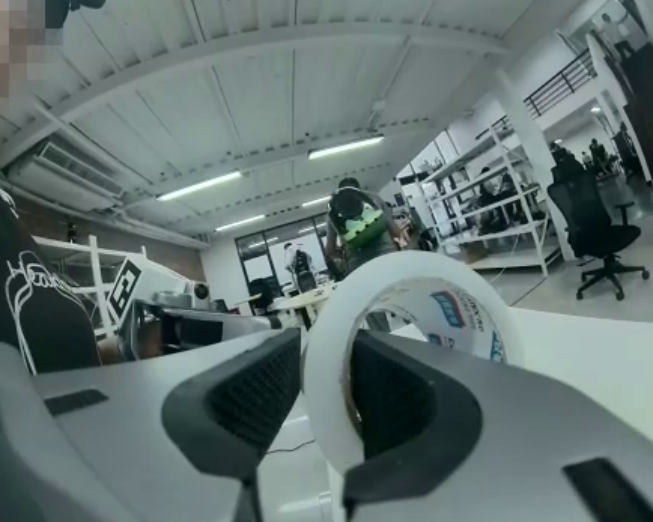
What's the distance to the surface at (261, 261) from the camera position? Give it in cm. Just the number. 474.0
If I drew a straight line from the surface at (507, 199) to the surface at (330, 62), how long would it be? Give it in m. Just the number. 2.407
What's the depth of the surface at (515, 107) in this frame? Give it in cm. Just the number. 175.7
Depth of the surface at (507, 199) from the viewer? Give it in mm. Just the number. 2095
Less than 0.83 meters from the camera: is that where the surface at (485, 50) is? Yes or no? No
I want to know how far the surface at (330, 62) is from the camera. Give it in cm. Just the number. 152.2
